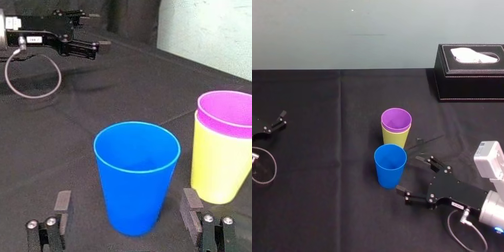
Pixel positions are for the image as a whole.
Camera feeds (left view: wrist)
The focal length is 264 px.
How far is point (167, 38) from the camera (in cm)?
100.4
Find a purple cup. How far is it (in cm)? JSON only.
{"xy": [237, 112], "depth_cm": 24.4}
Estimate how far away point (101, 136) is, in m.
0.206
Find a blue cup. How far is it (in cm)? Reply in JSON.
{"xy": [136, 177], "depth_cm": 17.0}
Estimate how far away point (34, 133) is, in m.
0.354
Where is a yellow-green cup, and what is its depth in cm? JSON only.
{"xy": [224, 162], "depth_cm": 21.3}
